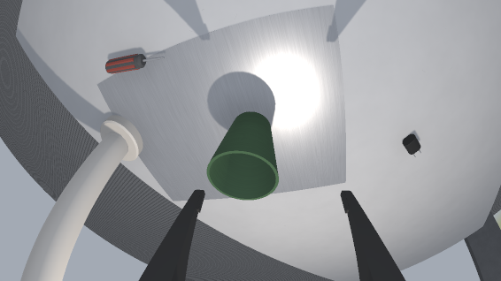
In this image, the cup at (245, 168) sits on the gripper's left.
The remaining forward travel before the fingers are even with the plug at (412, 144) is 13 centimetres.
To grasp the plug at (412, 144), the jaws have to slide right.
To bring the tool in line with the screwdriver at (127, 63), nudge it left.
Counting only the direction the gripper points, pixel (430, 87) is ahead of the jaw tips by 14 centimetres.
